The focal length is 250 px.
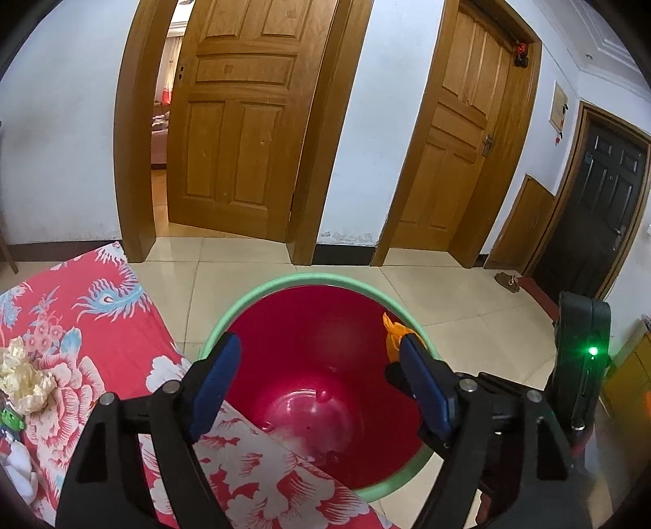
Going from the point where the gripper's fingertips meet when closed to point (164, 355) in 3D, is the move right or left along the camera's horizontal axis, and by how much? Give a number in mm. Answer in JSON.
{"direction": "left", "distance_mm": 129}

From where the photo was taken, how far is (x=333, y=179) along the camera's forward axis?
3.595ft

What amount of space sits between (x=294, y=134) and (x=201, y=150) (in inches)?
21.00

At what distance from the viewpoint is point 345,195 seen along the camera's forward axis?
45.86 inches

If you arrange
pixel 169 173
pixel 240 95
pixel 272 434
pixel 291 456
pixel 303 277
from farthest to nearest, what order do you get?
pixel 169 173
pixel 240 95
pixel 272 434
pixel 303 277
pixel 291 456

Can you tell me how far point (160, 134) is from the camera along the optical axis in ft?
6.229

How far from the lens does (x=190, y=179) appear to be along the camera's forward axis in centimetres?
124.3

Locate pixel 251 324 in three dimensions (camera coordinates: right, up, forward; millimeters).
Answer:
(-82, -65, 277)

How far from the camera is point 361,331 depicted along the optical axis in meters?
0.330

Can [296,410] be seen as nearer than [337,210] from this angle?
Yes

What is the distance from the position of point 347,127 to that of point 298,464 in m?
1.121

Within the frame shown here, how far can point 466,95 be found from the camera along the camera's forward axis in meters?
1.126

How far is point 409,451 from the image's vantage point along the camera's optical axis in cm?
18.9

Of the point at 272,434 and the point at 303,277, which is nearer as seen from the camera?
the point at 303,277

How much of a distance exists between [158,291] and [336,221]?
0.919m

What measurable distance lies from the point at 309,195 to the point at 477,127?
132.5cm

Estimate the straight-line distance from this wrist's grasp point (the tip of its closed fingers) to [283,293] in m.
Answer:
0.164

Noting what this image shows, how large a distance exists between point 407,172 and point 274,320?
1.146 meters

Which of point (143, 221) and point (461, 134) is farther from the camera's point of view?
point (461, 134)

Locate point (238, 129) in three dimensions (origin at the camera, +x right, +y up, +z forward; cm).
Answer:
(-43.5, 72.6, 109.8)

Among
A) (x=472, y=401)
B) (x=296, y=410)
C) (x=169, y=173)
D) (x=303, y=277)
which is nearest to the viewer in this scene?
(x=472, y=401)

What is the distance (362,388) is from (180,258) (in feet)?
3.745

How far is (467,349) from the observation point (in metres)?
1.040

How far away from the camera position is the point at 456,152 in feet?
4.551

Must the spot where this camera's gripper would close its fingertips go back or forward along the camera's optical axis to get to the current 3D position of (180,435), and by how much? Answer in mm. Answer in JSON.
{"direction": "back", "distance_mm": 80}

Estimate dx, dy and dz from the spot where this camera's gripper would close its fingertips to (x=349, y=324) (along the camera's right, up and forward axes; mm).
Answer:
(37, -39, 201)

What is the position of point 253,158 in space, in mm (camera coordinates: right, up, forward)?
(-361, 583, 1193)
